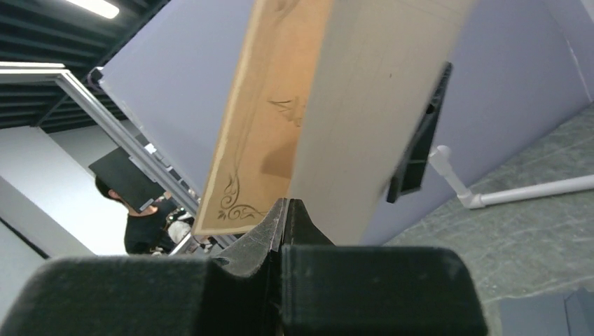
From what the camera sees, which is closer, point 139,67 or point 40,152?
point 139,67

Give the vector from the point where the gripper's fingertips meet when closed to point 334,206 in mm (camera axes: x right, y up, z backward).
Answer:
(24, -5, -30)

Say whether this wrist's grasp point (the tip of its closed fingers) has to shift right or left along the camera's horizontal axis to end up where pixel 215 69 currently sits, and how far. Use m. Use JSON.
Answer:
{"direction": "left", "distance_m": 0.233}

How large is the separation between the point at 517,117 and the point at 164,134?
988 millimetres

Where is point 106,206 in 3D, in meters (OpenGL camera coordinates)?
(-2.229, -0.458, -3.433)

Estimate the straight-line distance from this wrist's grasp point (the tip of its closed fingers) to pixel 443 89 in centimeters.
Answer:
15.4

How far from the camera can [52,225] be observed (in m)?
2.819

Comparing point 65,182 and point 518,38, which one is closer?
point 518,38

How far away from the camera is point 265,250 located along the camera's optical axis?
83mm

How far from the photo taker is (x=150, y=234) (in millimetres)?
1546

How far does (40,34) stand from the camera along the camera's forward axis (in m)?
2.548

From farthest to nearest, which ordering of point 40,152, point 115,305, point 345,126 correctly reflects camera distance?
1. point 40,152
2. point 345,126
3. point 115,305

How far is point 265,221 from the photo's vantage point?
0.360 feet

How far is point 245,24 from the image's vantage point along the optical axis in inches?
30.99

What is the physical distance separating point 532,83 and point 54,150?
13.975 ft

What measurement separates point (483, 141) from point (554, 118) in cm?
19.2

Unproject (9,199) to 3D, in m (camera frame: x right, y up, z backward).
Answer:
(-2.658, -0.301, -2.729)

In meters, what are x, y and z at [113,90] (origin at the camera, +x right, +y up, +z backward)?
(-0.555, 0.223, -0.883)

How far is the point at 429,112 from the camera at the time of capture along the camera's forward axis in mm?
222

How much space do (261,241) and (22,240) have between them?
150.51 inches

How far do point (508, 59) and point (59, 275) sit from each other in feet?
3.144

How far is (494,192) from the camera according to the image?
75.3cm

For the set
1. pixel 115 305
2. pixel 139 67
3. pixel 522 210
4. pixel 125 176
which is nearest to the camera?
pixel 115 305

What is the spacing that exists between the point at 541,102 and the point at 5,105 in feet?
13.109

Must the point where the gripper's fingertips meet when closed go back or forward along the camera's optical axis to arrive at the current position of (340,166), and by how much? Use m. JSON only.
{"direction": "forward", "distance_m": 0.021}

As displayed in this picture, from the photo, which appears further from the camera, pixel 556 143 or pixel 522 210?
pixel 556 143

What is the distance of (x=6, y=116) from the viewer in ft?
9.603
